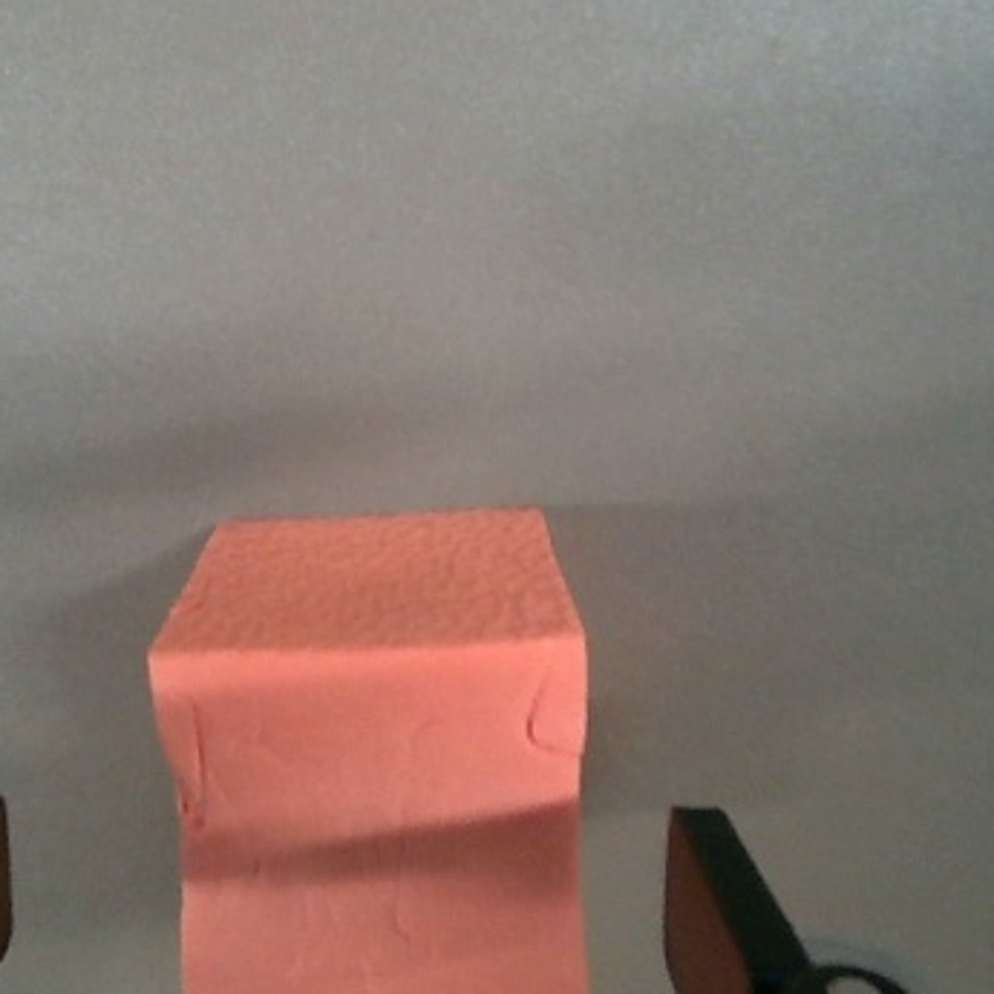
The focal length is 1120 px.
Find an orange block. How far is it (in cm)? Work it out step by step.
Position in the image: (364, 678)
Endpoints: (176, 783), (579, 765)
Apparent size = √((579 − 176)² + (783 − 765)²) = 403 px
Real size ≈ 5.5 cm
Distance from the camera = focal length × real size ÷ apparent size = 1120 × 5.5 ÷ 403 = 15.3 cm
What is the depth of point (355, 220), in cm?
19.1
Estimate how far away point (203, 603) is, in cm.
16.7
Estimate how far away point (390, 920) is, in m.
0.16
